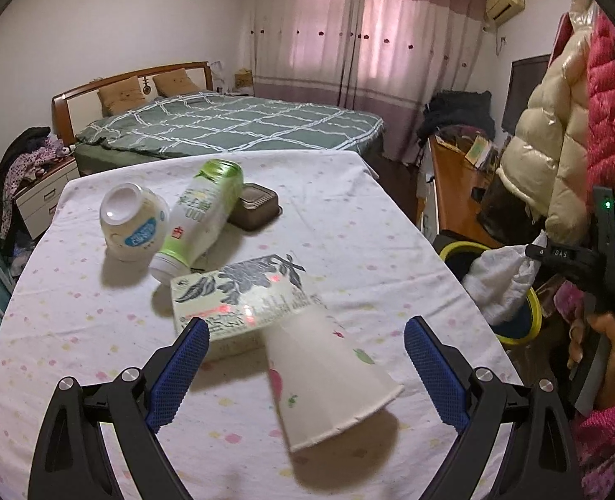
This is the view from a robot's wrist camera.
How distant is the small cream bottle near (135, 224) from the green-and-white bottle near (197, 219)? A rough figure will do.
73 mm
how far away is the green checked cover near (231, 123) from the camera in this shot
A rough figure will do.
1416 mm
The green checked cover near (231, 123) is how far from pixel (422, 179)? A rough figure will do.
1419 mm
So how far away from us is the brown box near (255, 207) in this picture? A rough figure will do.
304 mm
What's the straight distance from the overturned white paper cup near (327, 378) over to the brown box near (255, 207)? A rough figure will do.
223 mm
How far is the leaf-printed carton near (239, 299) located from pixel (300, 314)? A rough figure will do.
57 mm
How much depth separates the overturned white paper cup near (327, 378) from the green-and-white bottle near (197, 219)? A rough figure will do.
93 mm
